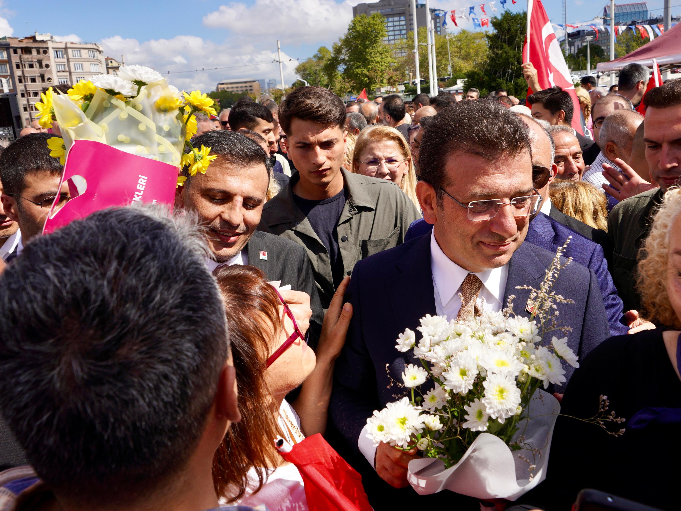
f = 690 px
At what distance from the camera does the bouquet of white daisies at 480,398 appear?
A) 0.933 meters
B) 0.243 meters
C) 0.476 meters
A

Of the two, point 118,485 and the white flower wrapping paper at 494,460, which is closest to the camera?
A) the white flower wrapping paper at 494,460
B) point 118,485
B

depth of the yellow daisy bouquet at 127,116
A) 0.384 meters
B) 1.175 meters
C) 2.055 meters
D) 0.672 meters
B

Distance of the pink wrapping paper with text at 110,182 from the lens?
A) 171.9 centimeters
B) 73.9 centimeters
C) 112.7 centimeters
C

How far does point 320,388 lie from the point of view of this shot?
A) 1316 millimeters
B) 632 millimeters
A

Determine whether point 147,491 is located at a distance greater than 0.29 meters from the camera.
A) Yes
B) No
A

